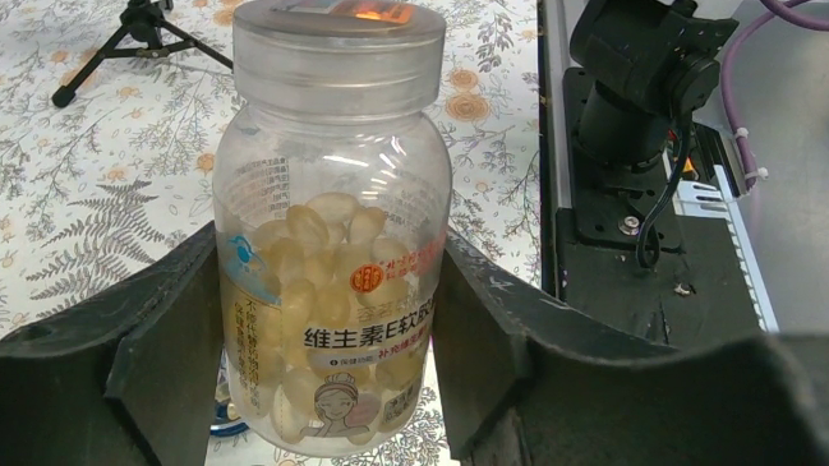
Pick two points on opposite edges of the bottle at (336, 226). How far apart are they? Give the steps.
Actual size: about 4.6 cm
Endpoints: (216, 226), (445, 226)
Apparent size = 445 - 216 = 229 px
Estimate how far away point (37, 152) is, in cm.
51.0
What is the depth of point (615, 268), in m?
0.381
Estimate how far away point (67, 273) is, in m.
0.416
